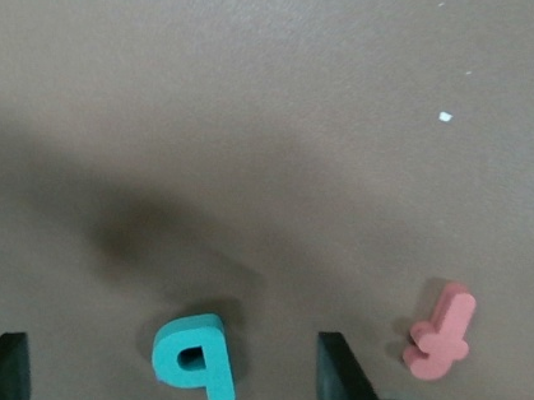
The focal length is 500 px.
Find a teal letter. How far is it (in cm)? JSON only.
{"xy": [191, 358], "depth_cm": 16.1}
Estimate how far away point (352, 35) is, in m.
0.146
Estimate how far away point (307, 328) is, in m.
0.168
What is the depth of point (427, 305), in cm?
16.5
